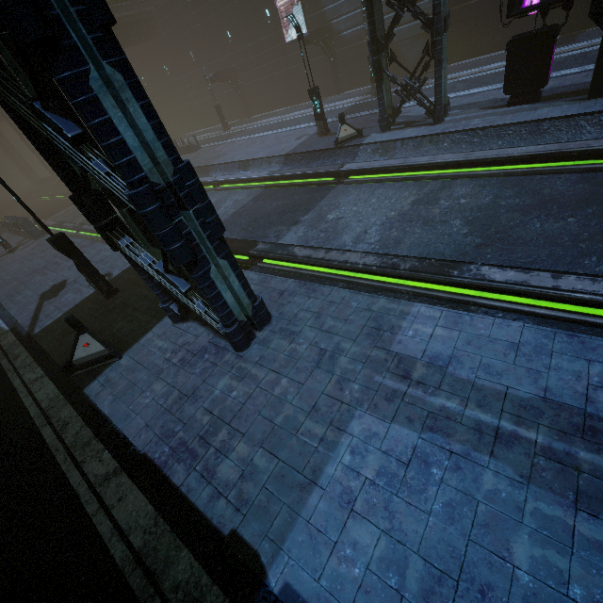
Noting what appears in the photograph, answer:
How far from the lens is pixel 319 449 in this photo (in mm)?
4535

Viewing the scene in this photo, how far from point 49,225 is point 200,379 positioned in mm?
29576

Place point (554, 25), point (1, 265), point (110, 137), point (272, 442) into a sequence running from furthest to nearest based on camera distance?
point (1, 265)
point (554, 25)
point (272, 442)
point (110, 137)

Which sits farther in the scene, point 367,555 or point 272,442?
point 272,442

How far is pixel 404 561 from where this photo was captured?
11.0 feet

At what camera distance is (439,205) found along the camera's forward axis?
10.6 meters

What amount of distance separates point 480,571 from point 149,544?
4238 millimetres

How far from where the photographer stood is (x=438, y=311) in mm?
5770

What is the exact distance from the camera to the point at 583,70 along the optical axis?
12.9m

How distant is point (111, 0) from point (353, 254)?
41.8m

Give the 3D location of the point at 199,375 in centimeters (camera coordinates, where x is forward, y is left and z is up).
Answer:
(649, 220, -159)

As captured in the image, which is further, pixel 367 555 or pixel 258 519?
pixel 258 519

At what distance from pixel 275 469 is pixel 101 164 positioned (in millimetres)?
5328

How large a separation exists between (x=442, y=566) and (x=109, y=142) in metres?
6.43

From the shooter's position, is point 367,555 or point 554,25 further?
point 554,25

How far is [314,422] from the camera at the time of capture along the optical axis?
4.89m

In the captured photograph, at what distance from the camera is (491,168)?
10.9 meters

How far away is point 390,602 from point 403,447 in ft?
5.30

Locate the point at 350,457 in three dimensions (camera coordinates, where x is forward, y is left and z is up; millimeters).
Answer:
(4320, -709, -2234)

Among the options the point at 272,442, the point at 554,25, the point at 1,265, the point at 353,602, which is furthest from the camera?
the point at 1,265

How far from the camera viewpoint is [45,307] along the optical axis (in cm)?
1189

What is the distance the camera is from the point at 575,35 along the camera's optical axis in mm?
17516

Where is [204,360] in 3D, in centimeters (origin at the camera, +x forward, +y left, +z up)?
(679, 217, -133)
